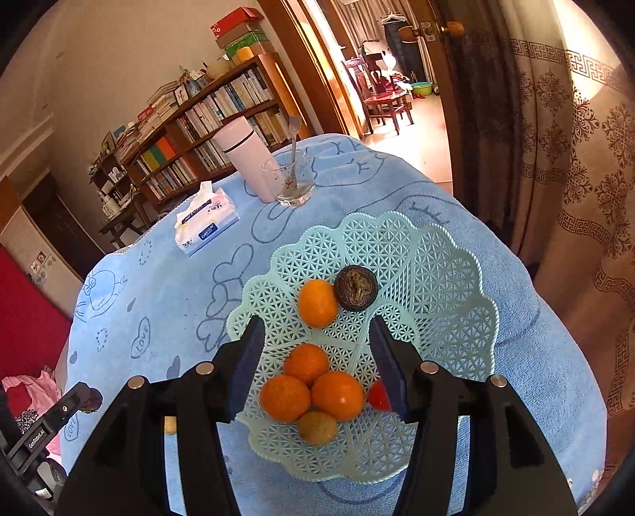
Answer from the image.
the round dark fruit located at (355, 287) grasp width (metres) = 0.040
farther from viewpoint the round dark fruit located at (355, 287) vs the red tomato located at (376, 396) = round dark fruit
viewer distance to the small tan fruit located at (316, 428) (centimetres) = 13.5
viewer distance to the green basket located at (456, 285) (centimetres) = 15.9
